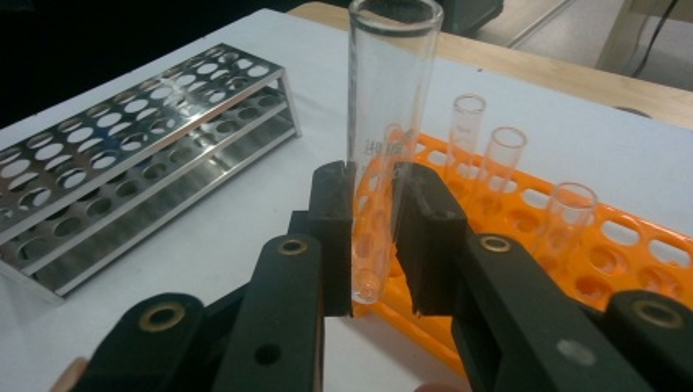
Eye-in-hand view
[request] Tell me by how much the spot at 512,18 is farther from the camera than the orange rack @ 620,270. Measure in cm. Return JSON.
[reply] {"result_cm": 178.6}
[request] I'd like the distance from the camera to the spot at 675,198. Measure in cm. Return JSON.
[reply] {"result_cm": 26.0}
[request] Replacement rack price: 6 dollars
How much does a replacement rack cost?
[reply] 6 dollars
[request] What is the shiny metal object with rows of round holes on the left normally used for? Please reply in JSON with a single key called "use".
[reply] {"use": "holding test tubes upright"}
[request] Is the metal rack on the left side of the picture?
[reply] Yes, it's on the left.
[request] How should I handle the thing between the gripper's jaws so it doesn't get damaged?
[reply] Grip it gently and avoid squeezing or knocking it, since it could crack or break.
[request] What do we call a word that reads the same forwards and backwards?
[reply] A word that reads the same in both directions is called a palindrome.
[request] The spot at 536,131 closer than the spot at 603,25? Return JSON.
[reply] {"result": true}
